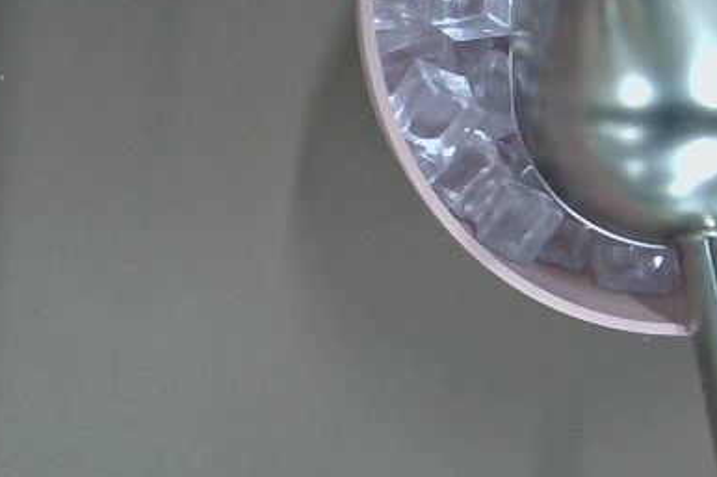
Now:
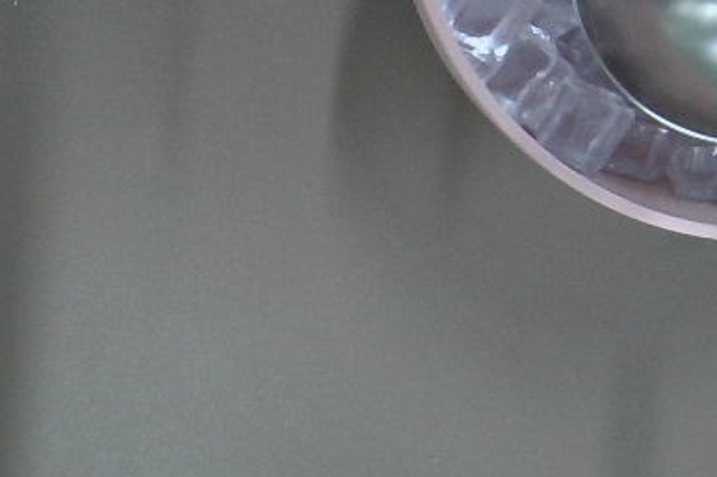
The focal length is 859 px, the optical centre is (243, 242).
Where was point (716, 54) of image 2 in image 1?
[631, 171]
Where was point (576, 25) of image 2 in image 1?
[514, 131]
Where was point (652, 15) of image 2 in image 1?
[579, 132]
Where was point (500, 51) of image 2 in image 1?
[447, 152]
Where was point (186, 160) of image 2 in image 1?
[157, 228]
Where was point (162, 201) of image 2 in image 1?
[132, 265]
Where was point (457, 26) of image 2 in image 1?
[411, 130]
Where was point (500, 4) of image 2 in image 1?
[449, 112]
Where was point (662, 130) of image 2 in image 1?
[586, 228]
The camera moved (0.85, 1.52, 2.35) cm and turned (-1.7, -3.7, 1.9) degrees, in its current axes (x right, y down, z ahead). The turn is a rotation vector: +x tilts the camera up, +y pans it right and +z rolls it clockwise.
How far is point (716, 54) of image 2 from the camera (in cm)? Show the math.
In image 1: (631, 171)
Lens distortion: small
With the camera's turn undone = (631, 171) rotated by (1.7, 3.7, -1.9) degrees = (698, 128)
Parallax in y = 128 - 54 = 74 px
Pixels from centre = 128 - 242 = -114 px
Depth = (focal length * move down - pixels from centre * move ahead) / parallax = (859 * 1.52 - (-114) * 2.35) / 74 = (1305.68 - (-267.9)) / 74 = 1573.58 / 74 = 21.3 cm
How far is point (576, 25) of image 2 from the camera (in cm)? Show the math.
In image 1: (514, 131)
Lens distortion: small
With the camera's turn undone = (514, 131) rotated by (1.7, 3.7, -1.9) degrees = (573, 92)
Parallax in y = 92 - 25 = 67 px
Pixels from centre = 92 - 242 = -150 px
Depth = (focal length * move down - pixels from centre * move ahead) / parallax = (859 * 1.52 - (-150) * 2.35) / 67 = (1305.68 - (-352.5)) / 67 = 1658.18 / 67 = 24.7 cm
